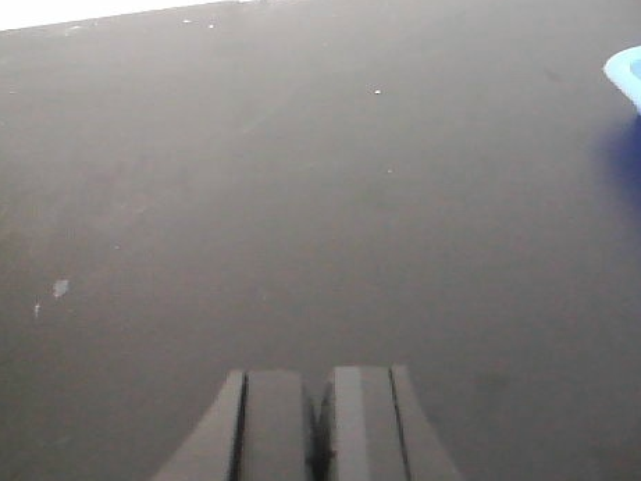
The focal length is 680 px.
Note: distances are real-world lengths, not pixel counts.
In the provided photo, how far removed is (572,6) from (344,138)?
28.7cm

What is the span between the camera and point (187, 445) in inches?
3.64

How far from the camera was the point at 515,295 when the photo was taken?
0.315 metres

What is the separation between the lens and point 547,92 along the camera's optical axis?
0.475 meters

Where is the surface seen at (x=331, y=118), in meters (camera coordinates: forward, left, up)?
(0.489, -0.008, 0.087)

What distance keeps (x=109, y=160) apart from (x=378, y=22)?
29.5 cm

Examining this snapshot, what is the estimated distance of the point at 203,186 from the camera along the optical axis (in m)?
0.434

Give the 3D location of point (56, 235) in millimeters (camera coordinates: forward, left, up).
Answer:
(409, 157, 3)

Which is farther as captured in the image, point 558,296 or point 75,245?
point 75,245

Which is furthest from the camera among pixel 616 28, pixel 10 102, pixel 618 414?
pixel 10 102

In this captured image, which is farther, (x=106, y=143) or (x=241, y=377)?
(x=106, y=143)

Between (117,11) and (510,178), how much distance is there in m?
0.552

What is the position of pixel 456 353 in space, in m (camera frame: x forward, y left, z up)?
(0.290, -0.058, -0.048)

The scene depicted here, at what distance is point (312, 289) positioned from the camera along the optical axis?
0.337 metres

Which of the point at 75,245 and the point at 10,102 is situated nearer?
the point at 75,245

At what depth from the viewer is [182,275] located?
36.1cm

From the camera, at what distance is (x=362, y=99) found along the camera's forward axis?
1.668 feet

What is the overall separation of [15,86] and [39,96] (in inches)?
1.72

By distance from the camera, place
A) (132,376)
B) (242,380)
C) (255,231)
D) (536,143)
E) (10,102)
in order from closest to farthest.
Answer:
(242,380)
(132,376)
(255,231)
(536,143)
(10,102)

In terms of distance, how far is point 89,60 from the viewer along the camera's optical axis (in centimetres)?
65.7

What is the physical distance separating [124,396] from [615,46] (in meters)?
0.438

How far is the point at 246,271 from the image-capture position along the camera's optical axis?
1.168ft

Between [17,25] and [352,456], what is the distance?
2.670 feet
